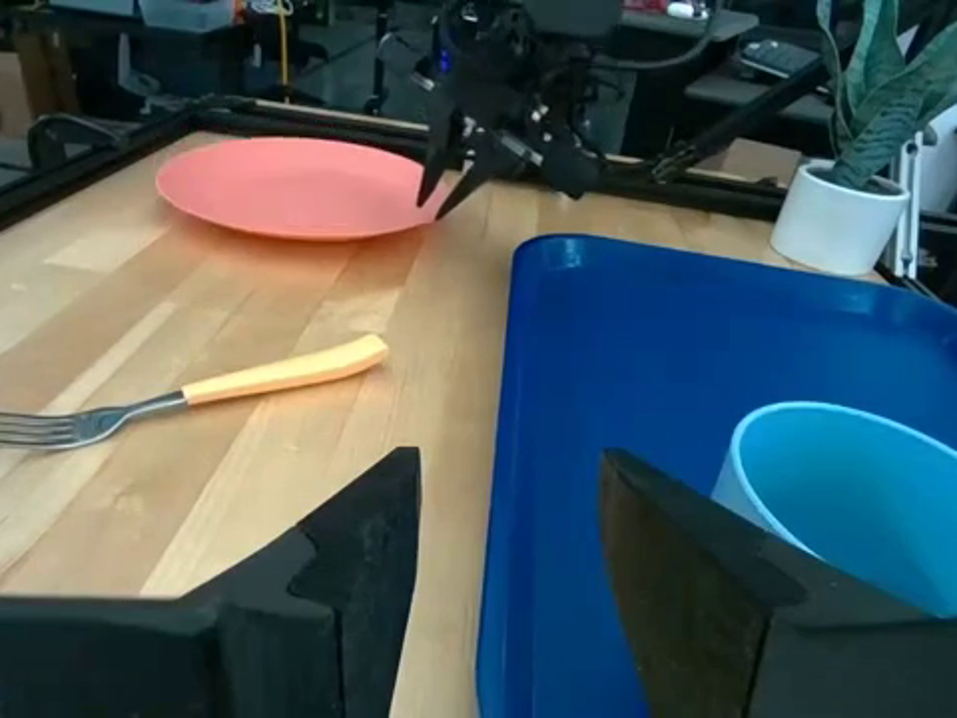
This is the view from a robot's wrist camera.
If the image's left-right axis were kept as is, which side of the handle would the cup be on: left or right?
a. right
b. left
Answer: a.
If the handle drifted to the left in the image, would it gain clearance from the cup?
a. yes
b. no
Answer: a.
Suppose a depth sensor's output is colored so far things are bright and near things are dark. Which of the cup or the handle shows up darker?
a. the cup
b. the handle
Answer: a.
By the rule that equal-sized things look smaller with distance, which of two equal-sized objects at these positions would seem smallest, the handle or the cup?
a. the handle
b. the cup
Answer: a.
